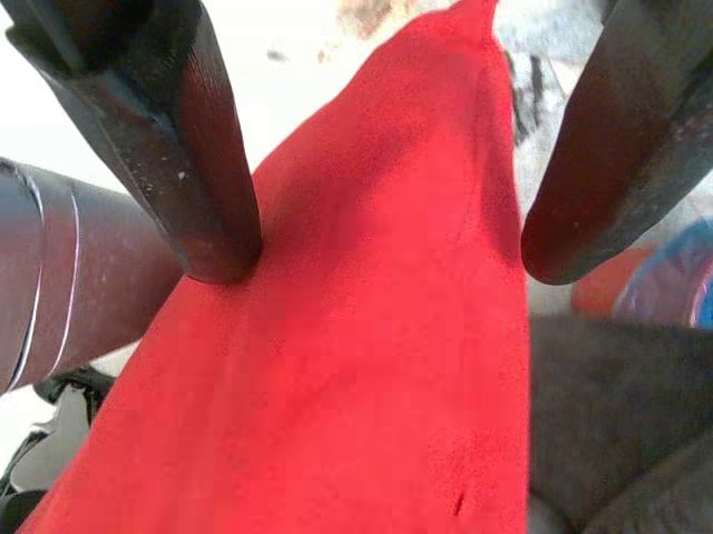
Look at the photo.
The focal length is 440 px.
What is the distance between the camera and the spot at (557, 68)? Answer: 73.0 cm
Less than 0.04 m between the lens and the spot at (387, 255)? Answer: No
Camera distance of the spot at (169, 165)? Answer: 5.7 cm
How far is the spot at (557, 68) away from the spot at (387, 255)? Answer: 80.0 cm
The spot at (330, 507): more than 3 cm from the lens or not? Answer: Yes
